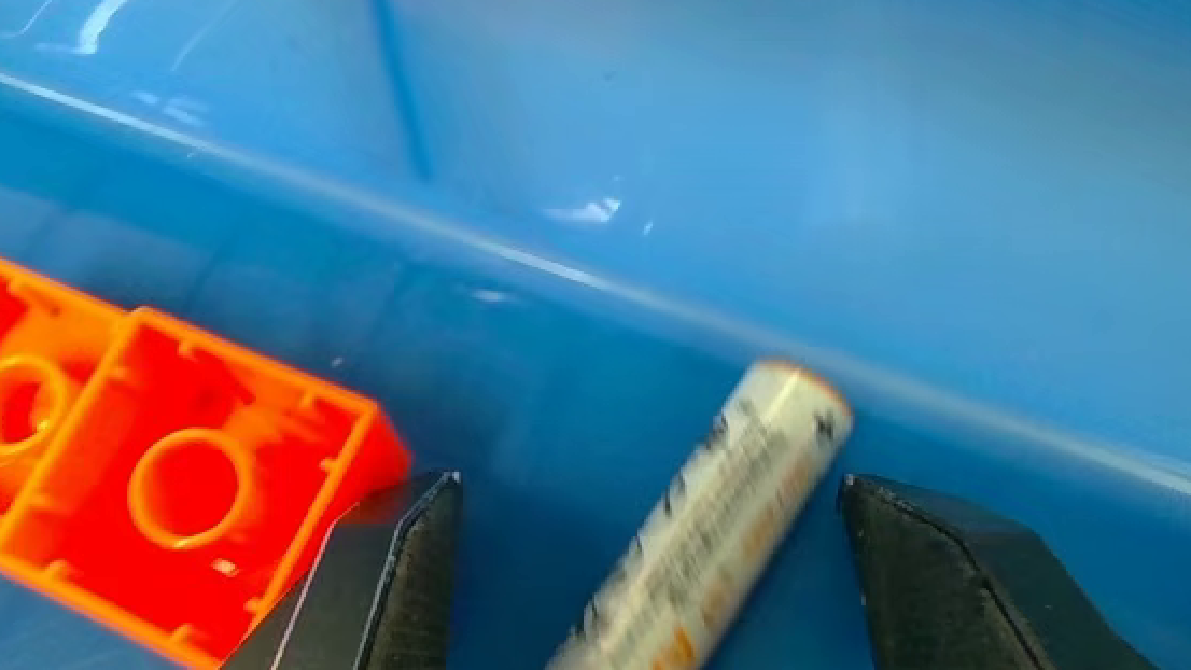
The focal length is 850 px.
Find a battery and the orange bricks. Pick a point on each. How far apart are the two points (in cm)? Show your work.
Battery: pixel (694, 563), depth ≈ 9.5 cm
Orange bricks: pixel (125, 453), depth ≈ 10.3 cm
Offset in the image plane ≈ 6.8 cm
Depth offset = 10.3 − 9.5 = 0.8 cm
Total distance = √(offset in the image plane² + depth offset²) = √(6.8² + 0.8²) = 6.8 cm
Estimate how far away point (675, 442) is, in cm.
10.7
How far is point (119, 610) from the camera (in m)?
0.09
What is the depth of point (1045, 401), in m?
0.10
